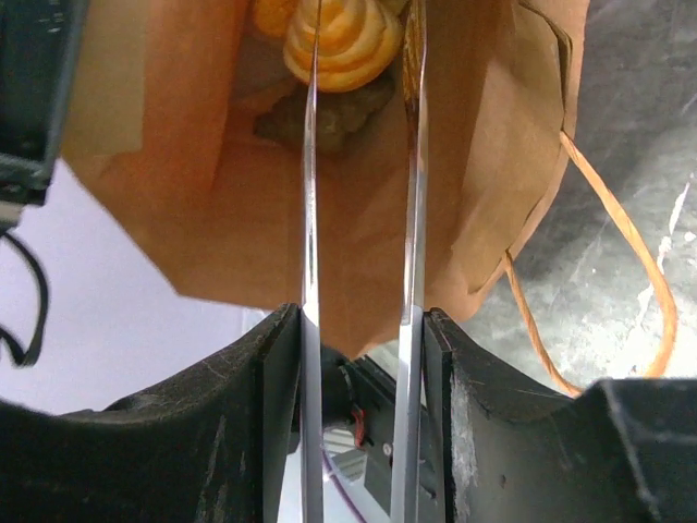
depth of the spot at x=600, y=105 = 10 inches
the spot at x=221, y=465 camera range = 3 inches
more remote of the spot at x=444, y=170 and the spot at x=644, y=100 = the spot at x=444, y=170
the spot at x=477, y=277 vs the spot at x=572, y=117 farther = the spot at x=477, y=277
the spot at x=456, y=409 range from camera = 4 inches
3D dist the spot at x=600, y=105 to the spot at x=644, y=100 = 1 inch
